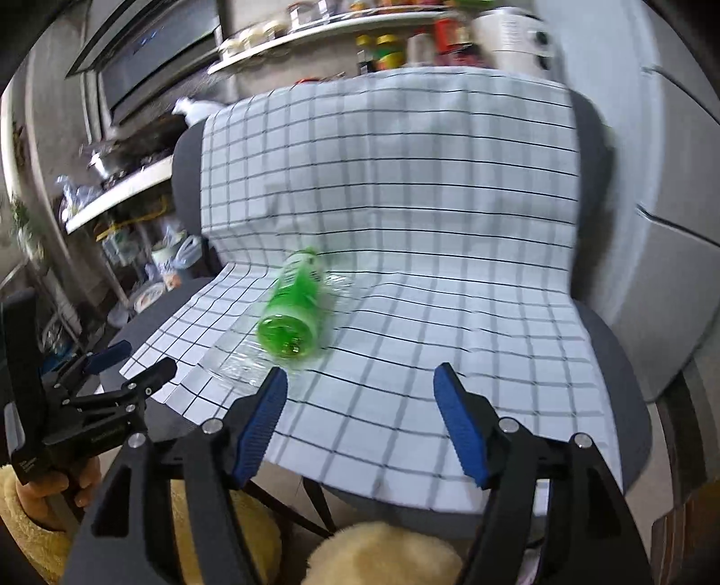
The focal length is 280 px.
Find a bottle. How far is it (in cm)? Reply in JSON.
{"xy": [288, 327], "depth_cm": 28.6}
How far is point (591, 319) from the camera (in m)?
0.31
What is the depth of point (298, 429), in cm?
24.5
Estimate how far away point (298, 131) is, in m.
0.38
